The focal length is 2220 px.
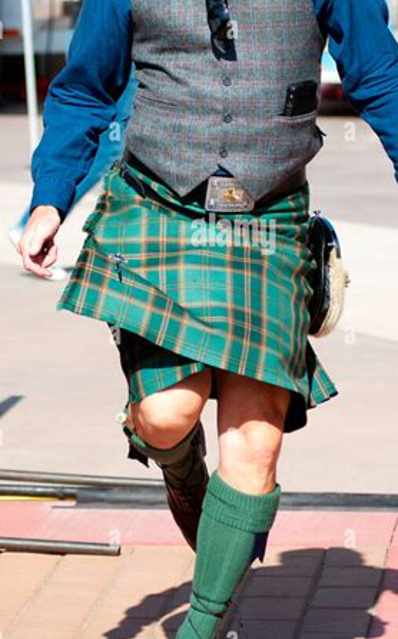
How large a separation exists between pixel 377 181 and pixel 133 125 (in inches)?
347

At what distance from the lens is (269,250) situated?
4430mm

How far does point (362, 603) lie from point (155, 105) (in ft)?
4.88

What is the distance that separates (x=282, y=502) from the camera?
6107 millimetres

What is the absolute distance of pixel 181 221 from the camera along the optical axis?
440cm

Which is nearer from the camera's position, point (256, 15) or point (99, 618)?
point (256, 15)

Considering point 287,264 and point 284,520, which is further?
point 284,520

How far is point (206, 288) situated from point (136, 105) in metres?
0.42

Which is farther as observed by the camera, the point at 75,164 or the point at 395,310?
the point at 395,310

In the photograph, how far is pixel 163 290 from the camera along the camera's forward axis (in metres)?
4.38

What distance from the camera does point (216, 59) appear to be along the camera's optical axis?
436 cm

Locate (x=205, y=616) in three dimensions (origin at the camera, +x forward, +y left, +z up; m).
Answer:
(4.42, -0.01, -0.59)

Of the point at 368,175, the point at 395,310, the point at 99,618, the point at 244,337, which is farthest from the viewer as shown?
the point at 368,175

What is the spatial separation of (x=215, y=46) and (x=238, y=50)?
0.15ft

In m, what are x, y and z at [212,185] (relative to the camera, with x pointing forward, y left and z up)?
(4.37, -0.03, 0.26)

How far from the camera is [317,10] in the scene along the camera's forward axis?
4.44 metres

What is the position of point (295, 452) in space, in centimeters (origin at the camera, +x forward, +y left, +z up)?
(694, -30, -41)

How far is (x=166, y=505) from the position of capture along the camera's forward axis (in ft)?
20.2

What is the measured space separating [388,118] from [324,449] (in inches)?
102

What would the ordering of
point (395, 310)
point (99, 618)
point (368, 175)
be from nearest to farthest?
1. point (99, 618)
2. point (395, 310)
3. point (368, 175)

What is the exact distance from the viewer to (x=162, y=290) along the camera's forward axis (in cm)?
438

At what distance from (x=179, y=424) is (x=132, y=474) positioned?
2268 millimetres

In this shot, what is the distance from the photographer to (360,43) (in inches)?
175
